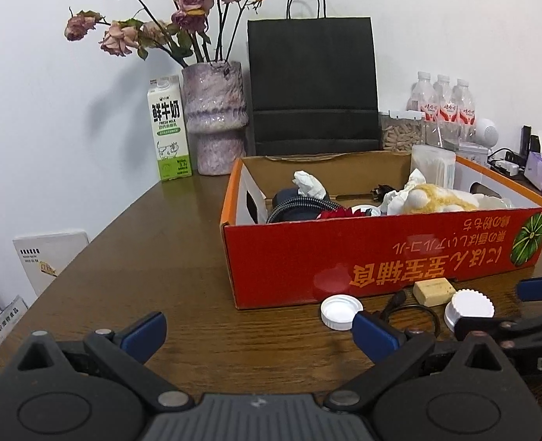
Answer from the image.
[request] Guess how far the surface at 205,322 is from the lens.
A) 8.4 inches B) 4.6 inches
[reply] A) 8.4 inches
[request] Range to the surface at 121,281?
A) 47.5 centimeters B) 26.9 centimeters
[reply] B) 26.9 centimeters
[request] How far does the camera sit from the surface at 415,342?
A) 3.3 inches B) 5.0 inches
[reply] A) 3.3 inches
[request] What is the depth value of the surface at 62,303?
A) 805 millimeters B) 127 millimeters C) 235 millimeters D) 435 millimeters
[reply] C) 235 millimeters
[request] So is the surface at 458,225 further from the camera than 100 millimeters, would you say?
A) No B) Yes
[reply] B) Yes
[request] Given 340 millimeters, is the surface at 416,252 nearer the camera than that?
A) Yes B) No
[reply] A) Yes
